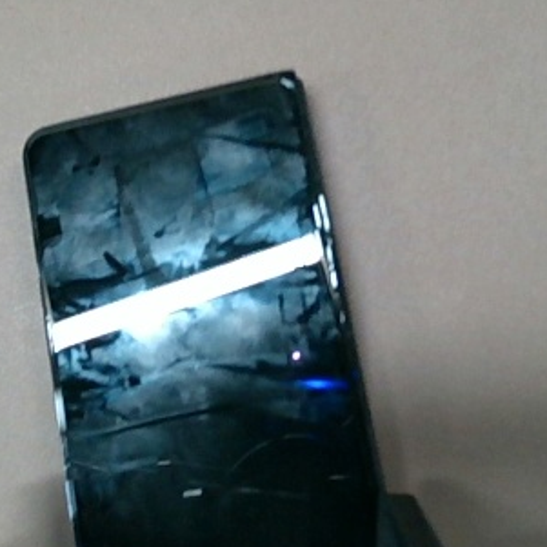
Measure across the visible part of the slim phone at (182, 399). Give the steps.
Actual size ≈ 7.2 cm
Edges: (58, 419), (358, 372)
Size in pixels = √((358 − 58)² + (419 − 372)²) = 304 px
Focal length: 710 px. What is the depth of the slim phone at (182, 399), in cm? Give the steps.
Depth = focal length × actual size / size in pixels = 710 × 7.2 / 304 = 16.8 cm
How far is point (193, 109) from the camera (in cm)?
17.3
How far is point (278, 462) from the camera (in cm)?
16.0
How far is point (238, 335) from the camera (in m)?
0.165
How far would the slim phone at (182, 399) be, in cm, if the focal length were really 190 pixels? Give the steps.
Depth = focal length × actual size / size in pixels = 190 × 7.2 / 304 = 4.5 cm
